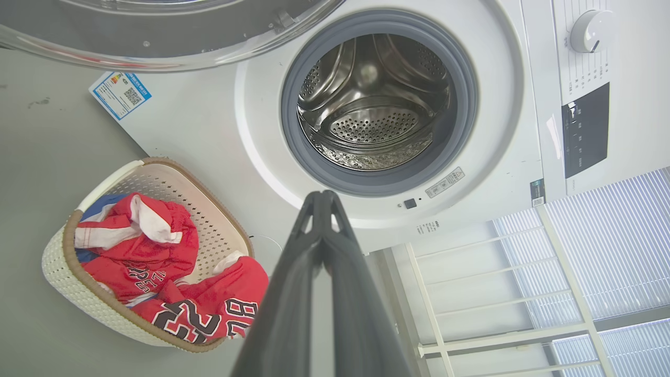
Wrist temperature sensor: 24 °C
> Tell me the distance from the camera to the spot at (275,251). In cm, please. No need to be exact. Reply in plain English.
Roughly 66 cm.
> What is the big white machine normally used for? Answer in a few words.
Washing clothes
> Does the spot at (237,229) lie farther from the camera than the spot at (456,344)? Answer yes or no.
No
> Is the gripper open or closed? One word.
Closed
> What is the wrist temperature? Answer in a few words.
24 °C
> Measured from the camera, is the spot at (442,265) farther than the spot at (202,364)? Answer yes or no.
Yes
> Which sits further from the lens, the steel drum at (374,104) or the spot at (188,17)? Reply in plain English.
I'd go with the steel drum at (374,104).
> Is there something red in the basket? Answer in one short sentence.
Yes, there is something red in the basket.
